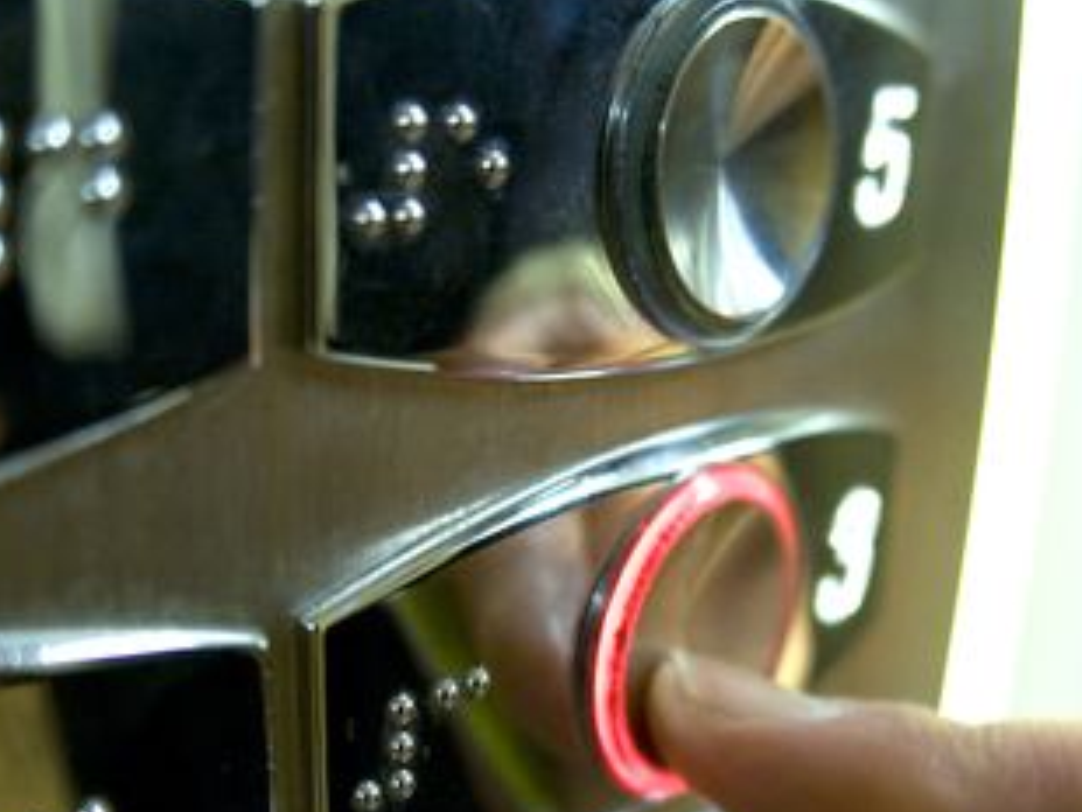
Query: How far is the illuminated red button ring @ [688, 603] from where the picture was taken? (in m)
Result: 0.199
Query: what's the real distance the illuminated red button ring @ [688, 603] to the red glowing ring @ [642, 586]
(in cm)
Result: 0.6
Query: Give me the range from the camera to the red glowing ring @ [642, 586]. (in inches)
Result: 7.7
